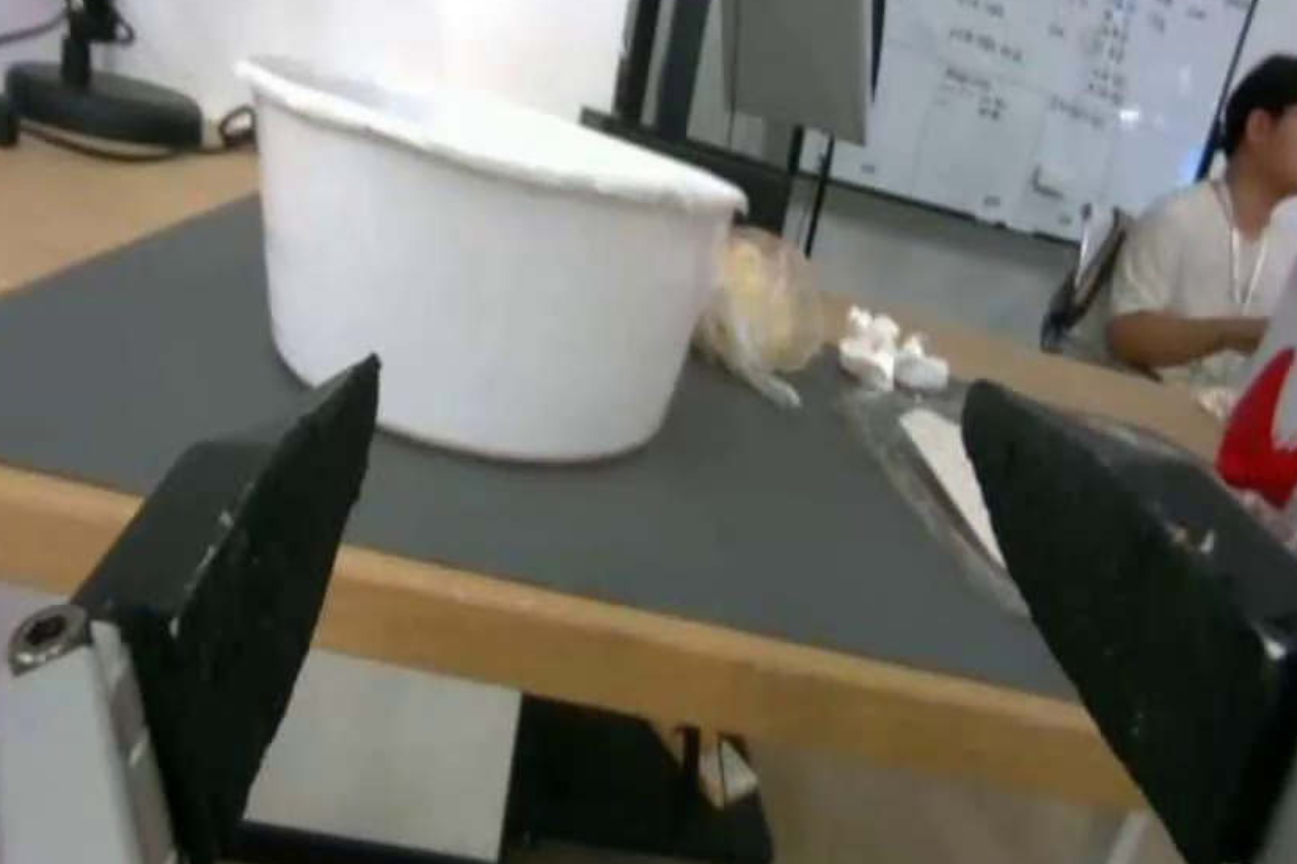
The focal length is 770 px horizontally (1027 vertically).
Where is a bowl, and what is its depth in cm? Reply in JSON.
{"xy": [485, 281], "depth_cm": 26.6}
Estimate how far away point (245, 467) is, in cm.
9.0
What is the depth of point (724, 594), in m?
0.265
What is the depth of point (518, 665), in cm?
23.9
